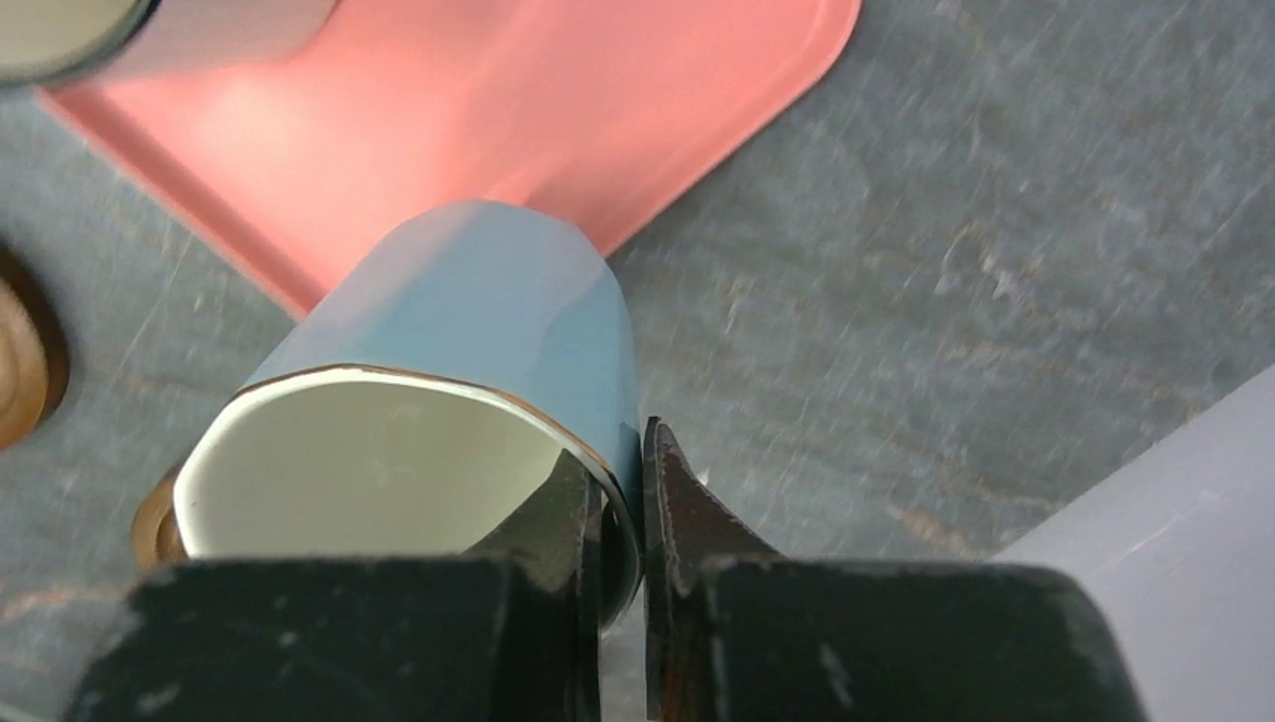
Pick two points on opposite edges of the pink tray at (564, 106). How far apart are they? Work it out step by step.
True size ~ 23.0 cm
Edge pixels: (150, 190), (836, 55)
Size in the image = sqrt((836 - 150)**2 + (190 - 55)**2) = 699 px
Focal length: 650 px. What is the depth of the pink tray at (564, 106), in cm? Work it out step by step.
Distance from the camera = focal length * true size / size in the image = 650 * 23.0 / 699 = 21.4 cm
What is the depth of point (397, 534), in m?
0.151
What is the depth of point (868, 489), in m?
0.303
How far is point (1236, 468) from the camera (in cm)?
30.0
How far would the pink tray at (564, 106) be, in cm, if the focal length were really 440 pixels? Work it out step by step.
Distance from the camera = focal length * true size / size in the image = 440 * 23.0 / 699 = 14.5 cm
